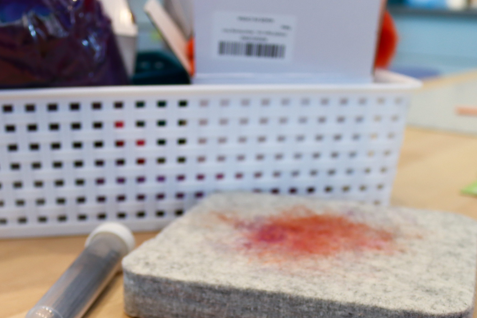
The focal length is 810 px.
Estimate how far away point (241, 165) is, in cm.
43.3
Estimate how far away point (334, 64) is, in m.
0.427
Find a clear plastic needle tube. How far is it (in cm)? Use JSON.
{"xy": [78, 285], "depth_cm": 34.5}
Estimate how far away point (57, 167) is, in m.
0.415
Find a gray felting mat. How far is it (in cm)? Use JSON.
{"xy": [312, 275], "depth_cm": 32.5}
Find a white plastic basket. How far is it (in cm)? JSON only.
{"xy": [136, 152], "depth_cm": 41.7}
